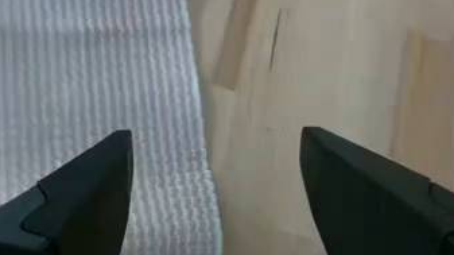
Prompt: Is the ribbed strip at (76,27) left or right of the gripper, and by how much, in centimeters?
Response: 4.3 centimeters to the left

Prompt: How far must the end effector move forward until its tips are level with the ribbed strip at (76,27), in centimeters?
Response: 4.6 centimeters

